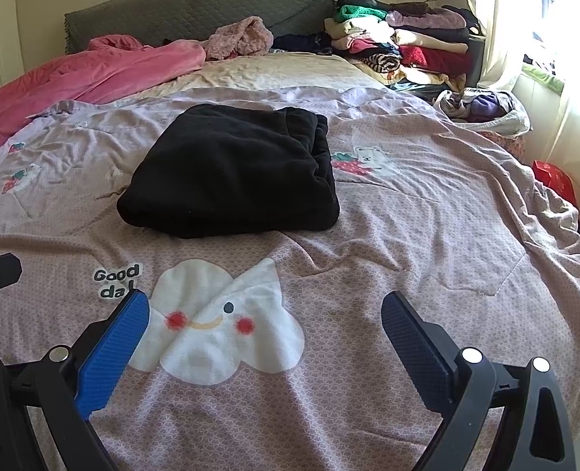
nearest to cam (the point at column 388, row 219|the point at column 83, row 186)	the point at column 388, row 219
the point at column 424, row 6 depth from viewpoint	125.9 centimeters
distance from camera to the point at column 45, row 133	48.1 centimeters
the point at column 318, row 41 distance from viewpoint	158.4 centimeters
